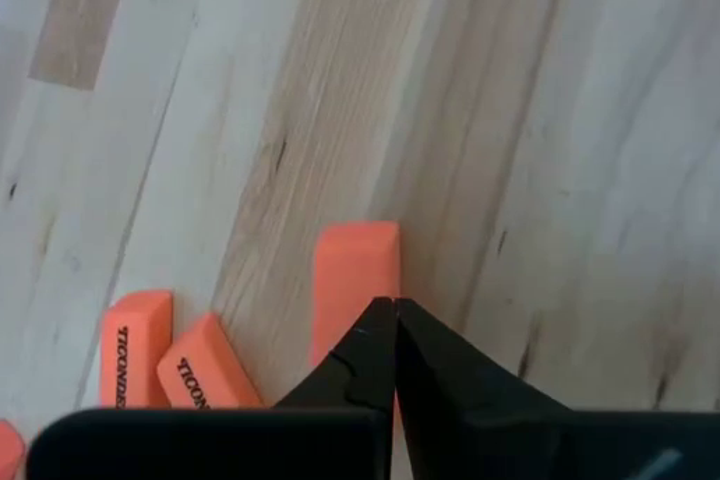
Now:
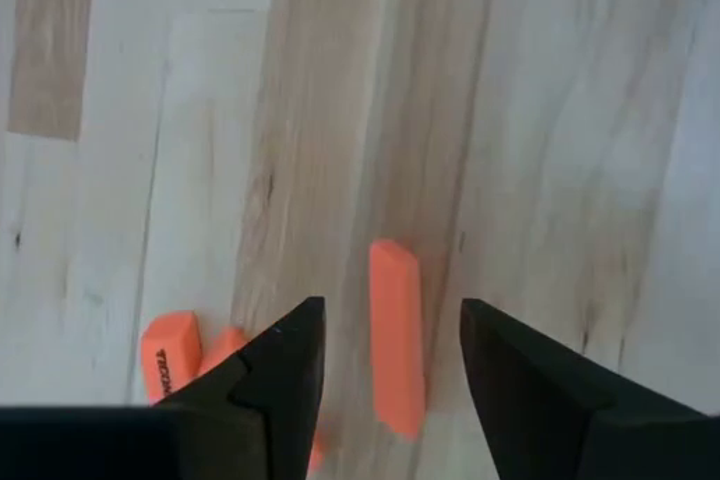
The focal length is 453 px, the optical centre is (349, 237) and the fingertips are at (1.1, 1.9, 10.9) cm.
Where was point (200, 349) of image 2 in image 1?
[170, 334]
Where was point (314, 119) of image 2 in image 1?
[343, 80]
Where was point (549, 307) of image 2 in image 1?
[612, 340]
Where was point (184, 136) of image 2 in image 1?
[199, 90]
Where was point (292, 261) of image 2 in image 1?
[290, 245]
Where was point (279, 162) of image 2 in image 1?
[295, 128]
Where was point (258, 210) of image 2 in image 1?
[263, 179]
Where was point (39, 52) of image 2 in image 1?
out of view
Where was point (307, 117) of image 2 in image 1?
[335, 78]
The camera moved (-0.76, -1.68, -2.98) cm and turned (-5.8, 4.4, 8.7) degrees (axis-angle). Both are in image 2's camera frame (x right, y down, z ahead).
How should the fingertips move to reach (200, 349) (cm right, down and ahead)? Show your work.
Same point in image 1: (170, 334)
Lens distortion: small
Corrected for the turn = (170, 334) rotated by (5.8, -4.4, -8.7) degrees = (146, 318)
Shift in x = 146 - 200 = -54 px
Pixels from centre = 146 - 349 = -203 px
Depth = (focal length * move right - pixels from centre * move ahead) / shift = (453 * (-0.76) - (-203) * (-2.98)) / (-54) = (-344.28 - 604.94) / (-54) = -949.22 / (-54) = 17.6 cm
Right of the camera = (x - centre x) * depth / focal length = (200 - 349) * 17.6 / 453 = -5.8 cm
Down from the camera = (y - centre y) * depth / focal length = (349 - 237) * 17.6 / 453 = 4.4 cm
From the fingertips = (right, down, depth) - fingertips = (-5.8, 4.4, 17.6) - (1.1, 1.9, 10.9) = (-6.9, 2.5, 6.7) cm
Between the fingers? no
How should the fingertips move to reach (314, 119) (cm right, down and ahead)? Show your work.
Same point in image 1: (343, 80)
Lens distortion: small
Corrected for the turn = (343, 80) rotated by (5.8, -4.4, -8.7) degrees = (279, 31)
Shift in y = 31 - 119 = -88 px
Pixels from centre = 31 - 237 = -206 px
Depth = (focal length * move down - pixels from centre * move ahead) / shift = (453 * (-1.68) - (-206) * (-2.98)) / (-88) = (-761.04 - 613.88) / (-88) = -1374.92 / (-88) = 15.6 cm
Right of the camera = (x - centre x) * depth / focal length = (314 - 349) * 15.6 / 453 = -1.2 cm
Down from the camera = (y - centre y) * depth / focal length = (119 - 237) * 15.6 / 453 = -4.1 cm
From the fingertips = (right, down, depth) - fingertips = (-1.2, -4.1, 15.6) - (1.1, 1.9, 10.9) = (-2.3, -6.0, 4.7) cm
Between the fingers? no
